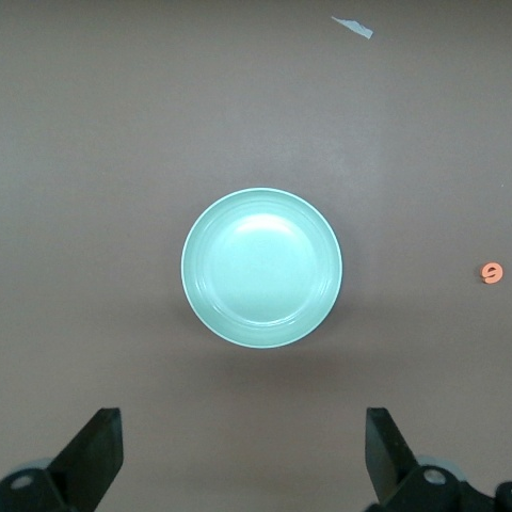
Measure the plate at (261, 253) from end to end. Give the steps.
Physical span ≈ 19.7 cm
Opposite edges: (181, 267), (341, 267)
Apparent span = 341 - 181 = 160 px
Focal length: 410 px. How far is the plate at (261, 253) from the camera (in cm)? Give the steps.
Distance from the camera = focal length × physical span / apparent span = 410 × 19.7 / 160 = 50.5 cm
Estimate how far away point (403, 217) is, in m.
0.520
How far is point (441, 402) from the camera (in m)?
0.539
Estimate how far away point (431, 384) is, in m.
0.537
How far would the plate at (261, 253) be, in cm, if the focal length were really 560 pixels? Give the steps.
Distance from the camera = focal length × physical span / apparent span = 560 × 19.7 / 160 = 69.0 cm
